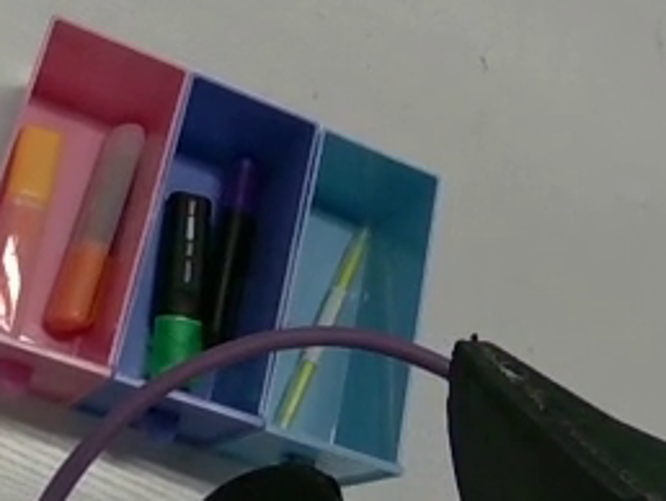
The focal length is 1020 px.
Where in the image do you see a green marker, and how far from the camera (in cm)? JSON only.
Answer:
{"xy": [179, 290], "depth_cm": 52.4}

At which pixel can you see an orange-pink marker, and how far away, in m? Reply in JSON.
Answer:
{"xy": [94, 233], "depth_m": 0.510}

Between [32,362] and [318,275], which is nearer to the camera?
[32,362]

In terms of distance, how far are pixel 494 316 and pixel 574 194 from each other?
12.0 cm

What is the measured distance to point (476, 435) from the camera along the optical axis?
13.7 cm

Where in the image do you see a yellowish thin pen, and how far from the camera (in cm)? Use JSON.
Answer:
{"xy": [329, 306], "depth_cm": 57.8}

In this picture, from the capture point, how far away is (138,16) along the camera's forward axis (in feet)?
1.937

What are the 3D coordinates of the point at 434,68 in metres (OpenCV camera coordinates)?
(0.066, -0.121, 0.687)

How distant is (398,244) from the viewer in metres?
0.571

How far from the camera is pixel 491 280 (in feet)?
2.136

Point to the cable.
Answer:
[166,375]

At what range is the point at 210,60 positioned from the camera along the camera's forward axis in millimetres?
604

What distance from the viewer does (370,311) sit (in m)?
0.571

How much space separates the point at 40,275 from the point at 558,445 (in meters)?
0.435

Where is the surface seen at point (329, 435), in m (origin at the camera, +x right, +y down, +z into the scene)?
(-0.003, 0.100, 0.555)

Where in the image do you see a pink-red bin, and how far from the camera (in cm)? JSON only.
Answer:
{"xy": [122, 63], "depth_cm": 50.4}

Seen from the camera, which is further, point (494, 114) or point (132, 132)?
point (494, 114)

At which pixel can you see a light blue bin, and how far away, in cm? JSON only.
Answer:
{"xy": [393, 238], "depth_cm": 57.6}

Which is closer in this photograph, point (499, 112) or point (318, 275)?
point (318, 275)

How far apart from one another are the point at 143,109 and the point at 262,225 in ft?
0.291

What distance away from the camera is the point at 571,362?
659 millimetres

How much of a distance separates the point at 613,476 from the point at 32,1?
1.737ft

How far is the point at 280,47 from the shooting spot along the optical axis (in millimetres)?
632
